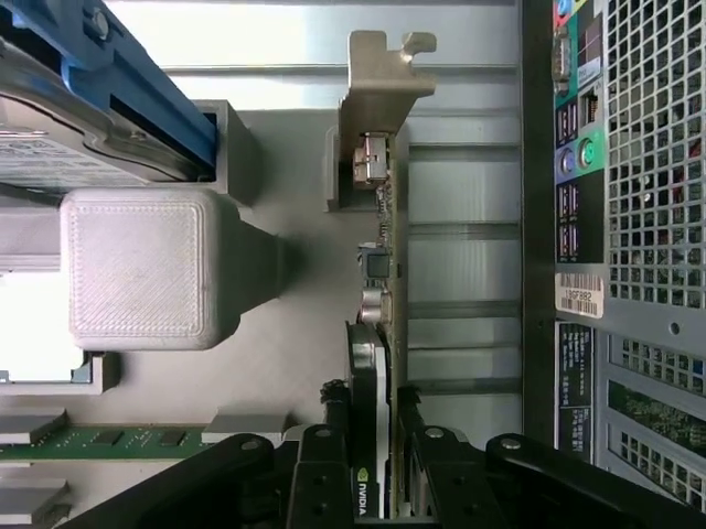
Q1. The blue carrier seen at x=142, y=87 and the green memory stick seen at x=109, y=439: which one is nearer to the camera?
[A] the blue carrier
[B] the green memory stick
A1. [A]

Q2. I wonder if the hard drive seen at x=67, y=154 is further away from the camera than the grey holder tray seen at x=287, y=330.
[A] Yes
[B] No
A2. [B]

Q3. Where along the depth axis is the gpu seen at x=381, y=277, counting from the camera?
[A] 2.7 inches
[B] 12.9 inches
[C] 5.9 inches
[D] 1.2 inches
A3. [C]

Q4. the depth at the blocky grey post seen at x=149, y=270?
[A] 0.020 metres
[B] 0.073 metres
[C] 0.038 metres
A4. [B]

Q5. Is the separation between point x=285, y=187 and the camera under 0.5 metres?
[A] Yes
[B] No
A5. [A]

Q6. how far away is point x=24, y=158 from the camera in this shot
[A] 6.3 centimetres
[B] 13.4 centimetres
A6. [B]

